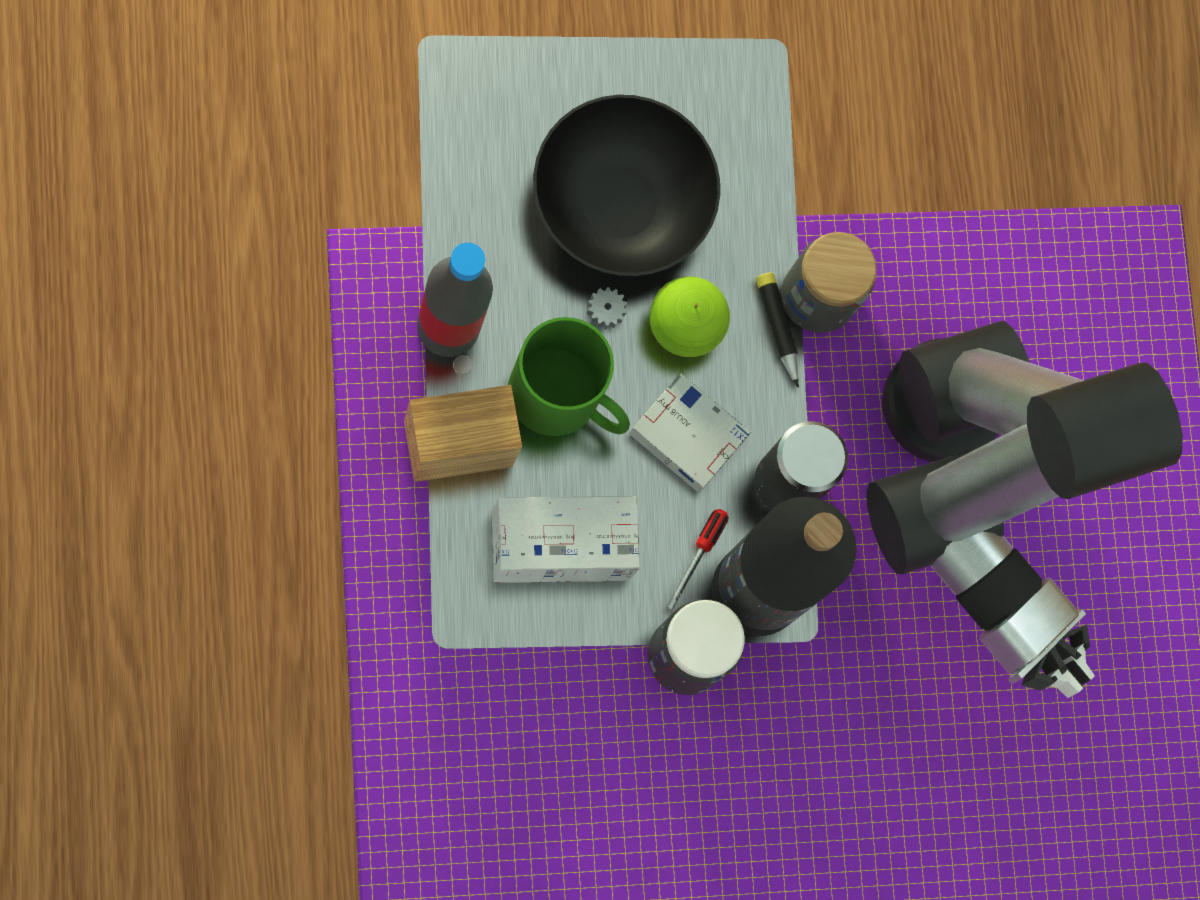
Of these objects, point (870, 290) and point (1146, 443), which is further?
point (870, 290)

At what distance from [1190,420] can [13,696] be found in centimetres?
150.4

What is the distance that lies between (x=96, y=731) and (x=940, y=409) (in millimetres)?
1327

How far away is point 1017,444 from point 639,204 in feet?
1.678

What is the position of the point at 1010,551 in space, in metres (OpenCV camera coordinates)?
(0.372, 0.092, 2.518)

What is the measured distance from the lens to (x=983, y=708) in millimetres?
2621

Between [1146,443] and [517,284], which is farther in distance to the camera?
[517,284]

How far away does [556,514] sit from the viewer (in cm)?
253.3

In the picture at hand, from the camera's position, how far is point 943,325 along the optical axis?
269.6 centimetres

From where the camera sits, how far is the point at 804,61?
12.156ft

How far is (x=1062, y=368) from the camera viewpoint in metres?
2.703

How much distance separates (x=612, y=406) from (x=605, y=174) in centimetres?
26.8

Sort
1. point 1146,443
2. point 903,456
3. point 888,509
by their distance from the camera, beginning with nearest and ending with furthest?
point 1146,443 < point 888,509 < point 903,456

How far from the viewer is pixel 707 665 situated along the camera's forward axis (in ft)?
8.120

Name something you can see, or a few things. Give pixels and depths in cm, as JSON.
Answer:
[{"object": "screwdriver", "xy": [703, 547], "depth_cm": 260.4}, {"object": "bottle", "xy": [785, 565], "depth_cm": 236.1}]

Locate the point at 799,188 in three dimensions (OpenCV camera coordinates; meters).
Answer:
(0.264, -0.345, 3.667)

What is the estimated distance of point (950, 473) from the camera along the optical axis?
96.58 inches

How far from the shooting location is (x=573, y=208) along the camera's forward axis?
2.667 metres
